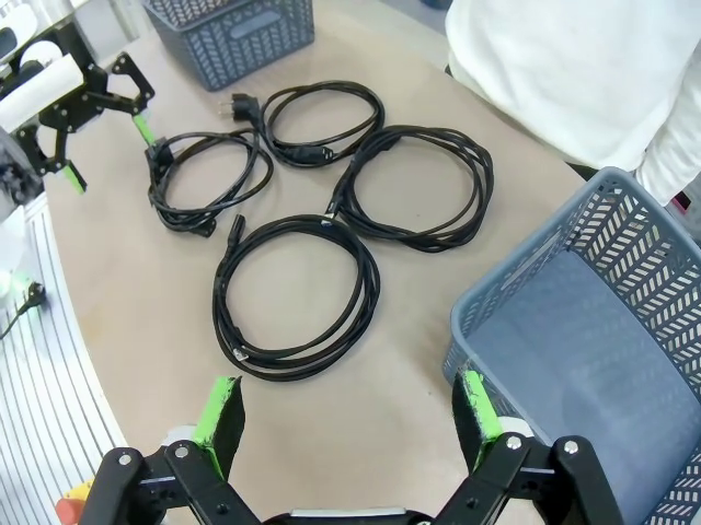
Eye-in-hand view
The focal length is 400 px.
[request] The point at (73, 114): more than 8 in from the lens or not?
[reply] Yes
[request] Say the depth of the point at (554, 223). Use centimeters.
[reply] 27.0 cm
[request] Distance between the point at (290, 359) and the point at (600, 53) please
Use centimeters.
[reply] 46.9 cm
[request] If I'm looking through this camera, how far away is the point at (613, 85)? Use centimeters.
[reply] 34.6 cm
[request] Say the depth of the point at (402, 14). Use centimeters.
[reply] 211.8 cm
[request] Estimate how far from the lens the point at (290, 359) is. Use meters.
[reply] 0.358 m
